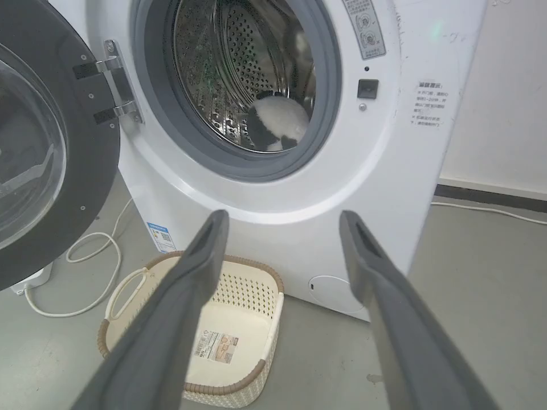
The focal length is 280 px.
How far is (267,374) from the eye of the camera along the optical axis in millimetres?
497

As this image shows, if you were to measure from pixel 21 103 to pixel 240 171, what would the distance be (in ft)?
1.042

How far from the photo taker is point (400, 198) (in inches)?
14.56

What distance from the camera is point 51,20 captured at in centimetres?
36.6

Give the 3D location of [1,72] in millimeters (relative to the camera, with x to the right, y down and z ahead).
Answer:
(-340, -166, 332)

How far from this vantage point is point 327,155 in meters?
0.402

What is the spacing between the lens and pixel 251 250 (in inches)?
23.05

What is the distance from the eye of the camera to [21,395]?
0.534 m

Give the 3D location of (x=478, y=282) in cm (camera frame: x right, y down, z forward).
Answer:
(48.3, 18.4, 64.3)

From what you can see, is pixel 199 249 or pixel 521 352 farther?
pixel 521 352

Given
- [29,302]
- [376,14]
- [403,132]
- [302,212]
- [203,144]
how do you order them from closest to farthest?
[376,14] → [403,132] → [302,212] → [203,144] → [29,302]

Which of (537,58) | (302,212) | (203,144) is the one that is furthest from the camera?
(537,58)

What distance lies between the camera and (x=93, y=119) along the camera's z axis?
1.482ft

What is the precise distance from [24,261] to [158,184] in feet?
0.839

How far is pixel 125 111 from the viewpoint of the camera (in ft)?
1.619

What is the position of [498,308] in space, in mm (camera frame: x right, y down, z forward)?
(490, 226, 589)

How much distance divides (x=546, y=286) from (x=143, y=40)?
0.956 metres

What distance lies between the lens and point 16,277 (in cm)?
42.6

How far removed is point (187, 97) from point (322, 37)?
32.2cm

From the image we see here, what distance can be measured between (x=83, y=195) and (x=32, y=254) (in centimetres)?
11.7

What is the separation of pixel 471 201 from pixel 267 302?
2.346ft

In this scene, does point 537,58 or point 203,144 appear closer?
point 203,144

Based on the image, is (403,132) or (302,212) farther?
(302,212)
